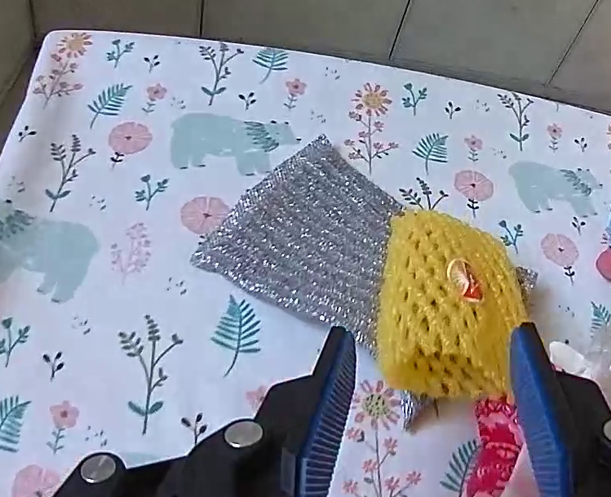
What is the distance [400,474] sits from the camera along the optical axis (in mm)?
174

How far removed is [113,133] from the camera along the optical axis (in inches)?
9.54

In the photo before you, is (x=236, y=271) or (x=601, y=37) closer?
(x=236, y=271)

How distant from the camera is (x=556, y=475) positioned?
0.227 feet

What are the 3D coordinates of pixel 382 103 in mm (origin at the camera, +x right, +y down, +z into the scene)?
(42, -82, 275)

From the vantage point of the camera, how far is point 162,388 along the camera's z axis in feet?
0.595

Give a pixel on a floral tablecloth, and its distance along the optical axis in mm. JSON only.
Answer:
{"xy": [113, 310], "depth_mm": 194}

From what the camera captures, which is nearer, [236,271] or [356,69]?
[236,271]

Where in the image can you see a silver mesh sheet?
(294, 232)

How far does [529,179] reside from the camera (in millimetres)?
267

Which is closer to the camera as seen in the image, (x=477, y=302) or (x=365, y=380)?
(x=477, y=302)

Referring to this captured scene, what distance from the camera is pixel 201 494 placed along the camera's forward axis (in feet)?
0.228

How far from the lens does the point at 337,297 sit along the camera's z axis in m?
0.203

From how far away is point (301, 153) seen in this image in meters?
0.245

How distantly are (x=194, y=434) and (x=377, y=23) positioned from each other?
0.934 m

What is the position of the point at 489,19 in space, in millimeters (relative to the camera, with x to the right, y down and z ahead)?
(364, -477, 915)

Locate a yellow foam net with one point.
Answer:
(444,303)

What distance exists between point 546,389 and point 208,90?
23.1 cm

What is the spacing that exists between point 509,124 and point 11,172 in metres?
0.281

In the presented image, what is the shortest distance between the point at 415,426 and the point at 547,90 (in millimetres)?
1135
